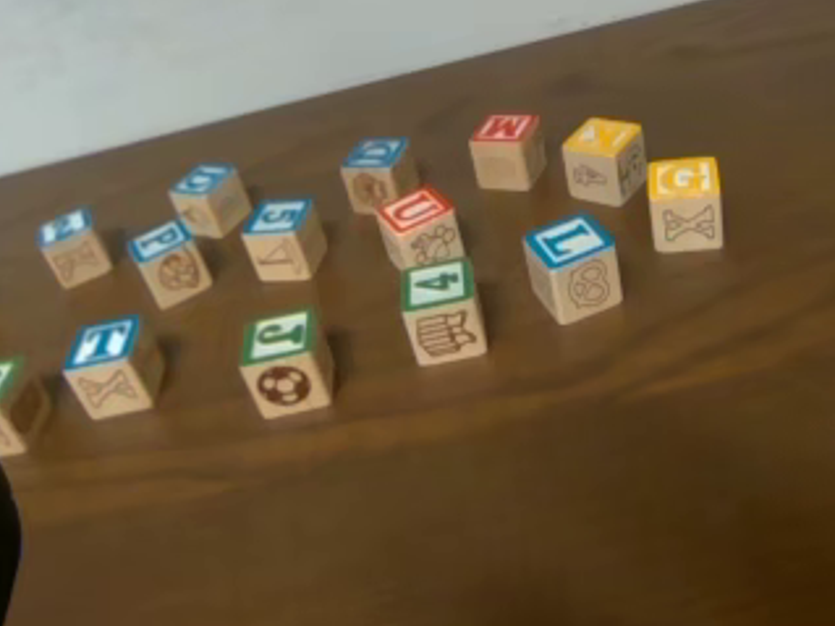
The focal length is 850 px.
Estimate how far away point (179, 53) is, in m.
0.592
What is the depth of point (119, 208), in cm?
54.6
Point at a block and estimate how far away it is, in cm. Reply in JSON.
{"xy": [569, 247], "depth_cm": 35.1}
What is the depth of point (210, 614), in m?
0.281
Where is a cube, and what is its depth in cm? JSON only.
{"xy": [441, 289], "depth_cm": 34.8}
